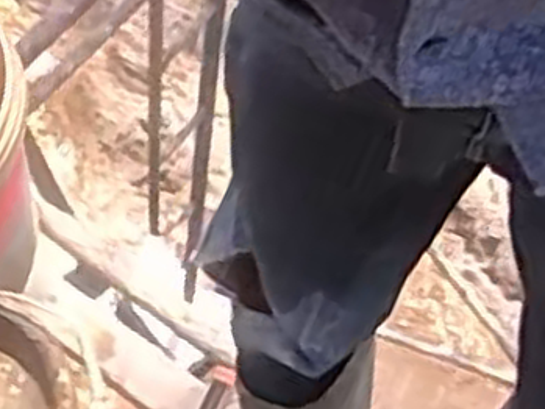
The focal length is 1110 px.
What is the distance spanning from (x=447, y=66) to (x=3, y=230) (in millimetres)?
921

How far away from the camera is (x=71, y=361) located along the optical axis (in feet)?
3.747

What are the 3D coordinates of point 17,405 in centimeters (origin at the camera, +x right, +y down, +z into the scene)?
(-26.8, 21.2, 114.9)

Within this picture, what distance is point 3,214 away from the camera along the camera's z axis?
122.7 centimetres

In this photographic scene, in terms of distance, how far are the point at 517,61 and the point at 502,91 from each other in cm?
1.2

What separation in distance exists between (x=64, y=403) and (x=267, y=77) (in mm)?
535

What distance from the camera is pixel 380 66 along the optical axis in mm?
412

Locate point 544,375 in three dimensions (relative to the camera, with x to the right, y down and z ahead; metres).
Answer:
(0.197, 0.126, 0.848)

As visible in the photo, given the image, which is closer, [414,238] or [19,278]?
[414,238]

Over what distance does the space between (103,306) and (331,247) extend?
665 millimetres

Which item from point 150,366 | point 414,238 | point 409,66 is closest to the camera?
point 409,66

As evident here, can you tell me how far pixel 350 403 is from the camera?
1.061 m

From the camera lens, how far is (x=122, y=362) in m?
1.332

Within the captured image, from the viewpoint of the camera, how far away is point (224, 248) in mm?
897

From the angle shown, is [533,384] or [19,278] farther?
[19,278]

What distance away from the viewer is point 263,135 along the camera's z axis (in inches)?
29.59

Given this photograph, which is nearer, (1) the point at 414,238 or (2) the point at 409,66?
(2) the point at 409,66

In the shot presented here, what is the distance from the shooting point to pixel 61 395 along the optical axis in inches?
44.37

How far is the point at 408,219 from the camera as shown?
2.760ft

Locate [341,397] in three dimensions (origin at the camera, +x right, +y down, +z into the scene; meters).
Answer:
(0.062, 0.177, 1.032)

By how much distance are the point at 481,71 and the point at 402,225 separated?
0.431 m

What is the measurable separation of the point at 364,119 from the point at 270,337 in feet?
0.841

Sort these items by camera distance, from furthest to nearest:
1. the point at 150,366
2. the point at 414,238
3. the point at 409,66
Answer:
the point at 150,366 > the point at 414,238 > the point at 409,66
